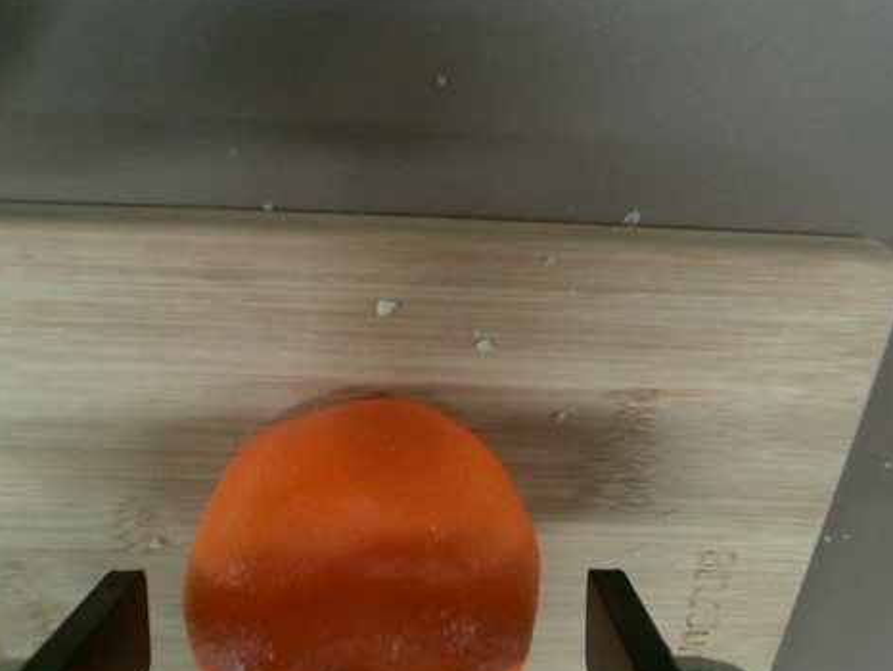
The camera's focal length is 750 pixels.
The arm's lateral step to align the jaws with the cutting board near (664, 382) is 6.8 centimetres to the right.
The straight-line distance between the gripper tips and the orange is 3.5 centimetres.
The distance between the lens and the cutting board is 17.3 centimetres.
